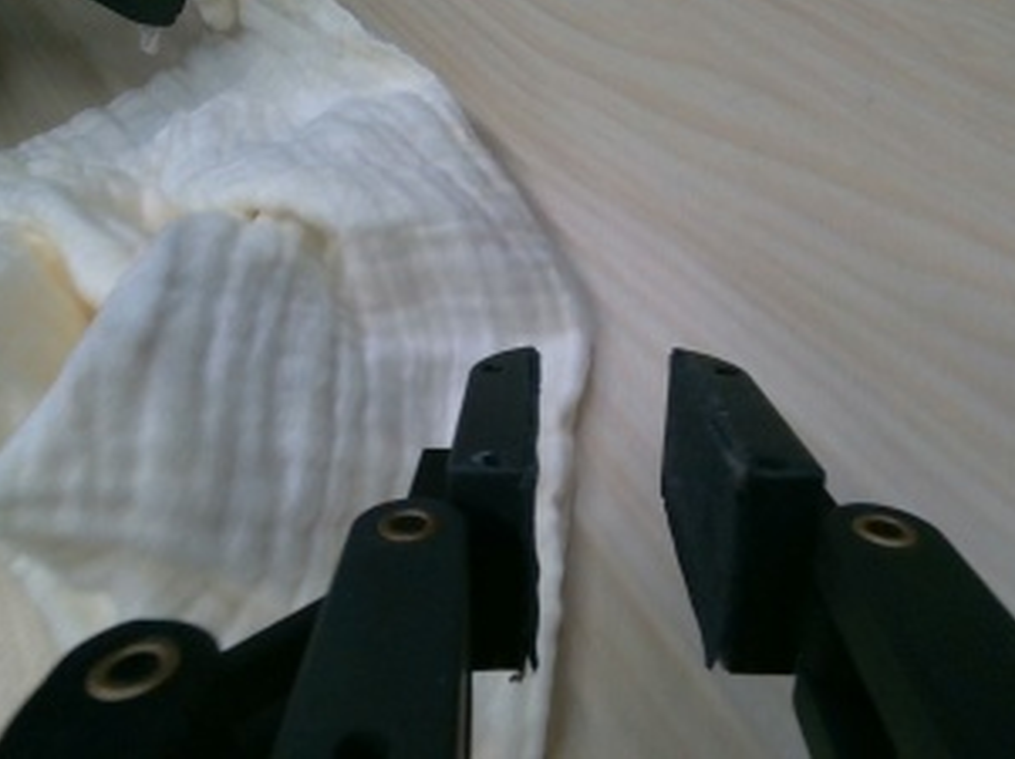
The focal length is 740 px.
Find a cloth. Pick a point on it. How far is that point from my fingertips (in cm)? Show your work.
Where the fingertips would meet: pixel (586, 396), depth ≈ 11.2 cm
Cloth: pixel (257, 247), depth ≈ 14.5 cm
Forward = object depth - fingertip depth = 14.5 - 11.2 = 3.3 cm
Right of the fingertips ≈ -6.2 cm
Down from the fingertips ≈ -2.7 cm
Distance = sqrt(forward^2 + right^2 + down^2) = sqrt(3.3^2 + (-6.2)^2 + (-2.7)^2) = 7.5 cm
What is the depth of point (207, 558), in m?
0.12
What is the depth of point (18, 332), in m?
0.14
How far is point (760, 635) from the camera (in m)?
0.07
